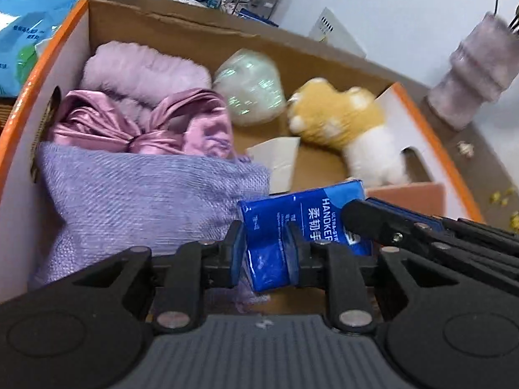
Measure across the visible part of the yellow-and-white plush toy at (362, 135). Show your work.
Physical size ≈ 12.5 cm
Edge pixels: (298, 88), (406, 168)
Size in the image = √((406 − 298)² + (168 − 88)²) = 134 px
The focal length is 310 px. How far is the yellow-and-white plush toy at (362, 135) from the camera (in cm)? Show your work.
Depth = focal length × physical size / size in the image = 310 × 12.5 / 134 = 28.9 cm
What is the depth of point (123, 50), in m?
0.21
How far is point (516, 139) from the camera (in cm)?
57.6
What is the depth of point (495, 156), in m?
0.60
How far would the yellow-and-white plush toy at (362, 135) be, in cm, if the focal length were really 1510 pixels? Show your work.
Depth = focal length × physical size / size in the image = 1510 × 12.5 / 134 = 140.9 cm
